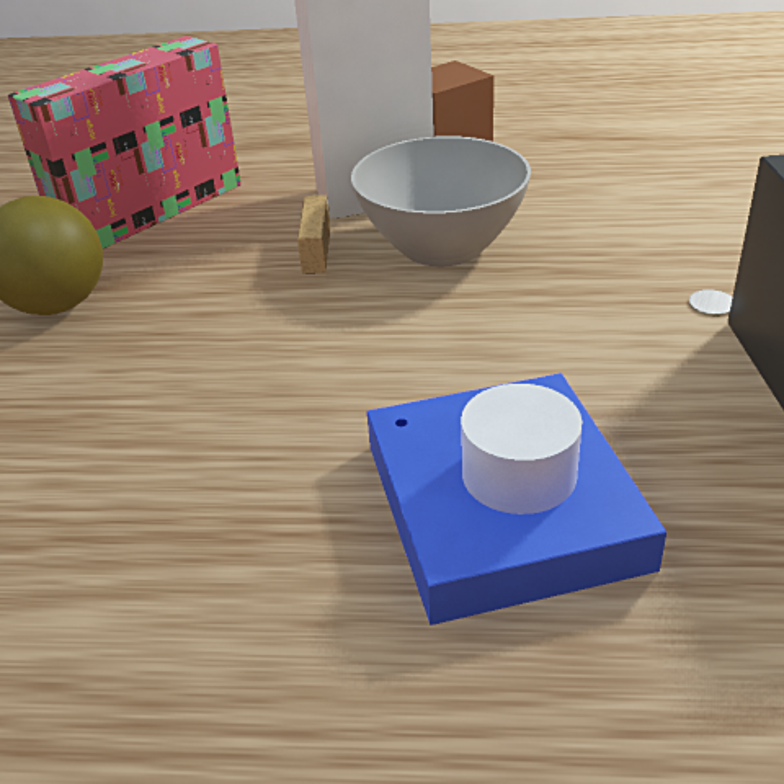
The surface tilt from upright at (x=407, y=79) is 0°.
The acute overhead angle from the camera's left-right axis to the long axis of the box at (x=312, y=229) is 90°.
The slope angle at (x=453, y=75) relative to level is 0°.
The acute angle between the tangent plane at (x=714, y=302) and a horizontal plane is 0°.
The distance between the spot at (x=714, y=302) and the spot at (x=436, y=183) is 192 mm.
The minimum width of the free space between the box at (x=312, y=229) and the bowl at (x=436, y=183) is 25 mm.
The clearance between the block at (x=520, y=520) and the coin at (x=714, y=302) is 116 mm.
